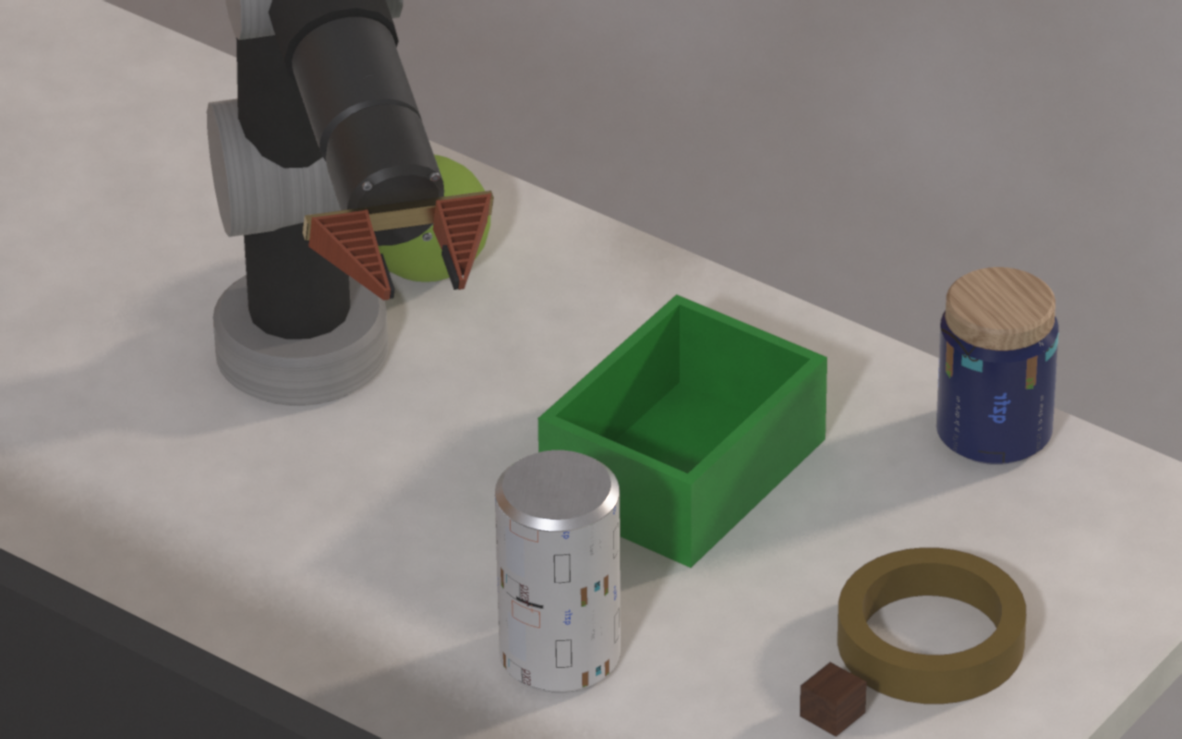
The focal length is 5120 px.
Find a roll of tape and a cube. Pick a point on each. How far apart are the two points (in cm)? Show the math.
Roll of tape: pixel (926, 670), depth ≈ 274.5 cm
Cube: pixel (833, 698), depth ≈ 272.6 cm
Offset in the image plane ≈ 5.3 cm
Depth offset = 274.5 - 272.6 = 1.9 cm
Distance = √(offset in the image plane² + depth offset²) = √(5.3² + 1.9²) = 5.6 cm
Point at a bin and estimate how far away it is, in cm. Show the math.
Location: (693, 423)
Edge pixels: (622, 341), (768, 494)
Apparent size = √((768 - 622)² + (494 - 341)²) = 211 px
True size ≈ 12.0 cm
Depth = focal length × true size / apparent size = 5120 × 12.0 / 211 = 291.2 cm
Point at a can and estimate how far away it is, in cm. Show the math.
Location: (558, 571)
Edge pixels: (556, 450), (558, 692)
Apparent size = √((558 - 556)² + (692 - 450)²) = 242 px
True size ≈ 13.4 cm
Depth = focal length × true size / apparent size = 5120 × 13.4 / 242 = 283.5 cm
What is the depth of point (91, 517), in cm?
288.9
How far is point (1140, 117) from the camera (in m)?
4.679
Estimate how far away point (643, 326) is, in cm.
292.3
